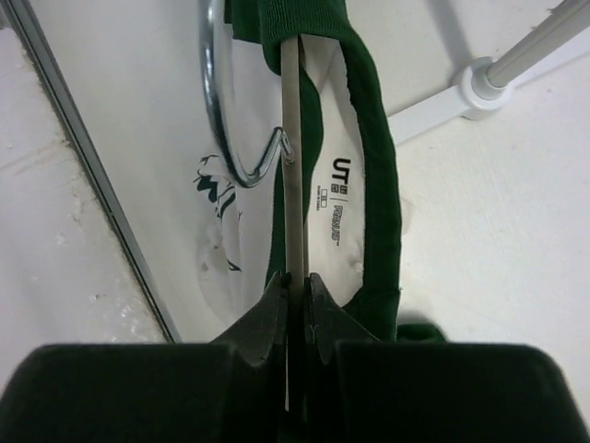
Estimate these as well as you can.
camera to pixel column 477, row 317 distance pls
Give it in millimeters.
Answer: 398
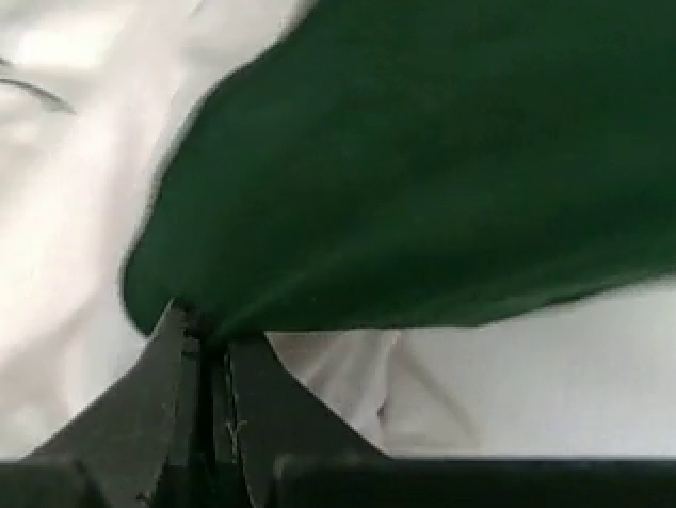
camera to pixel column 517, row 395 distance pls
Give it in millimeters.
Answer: 256
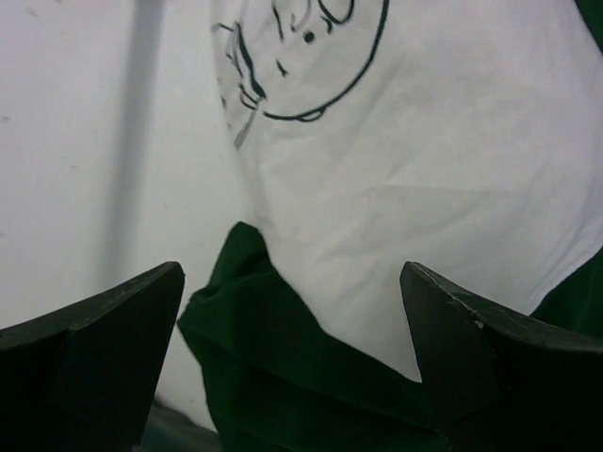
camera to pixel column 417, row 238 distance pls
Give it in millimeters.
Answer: 177
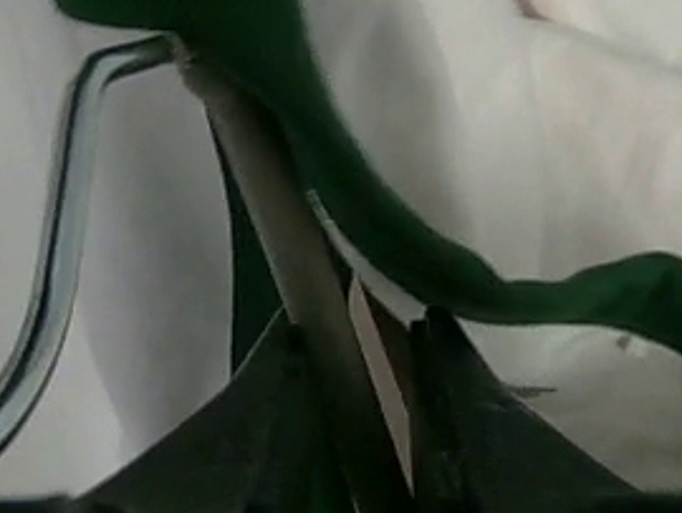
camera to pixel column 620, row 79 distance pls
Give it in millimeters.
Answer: 248
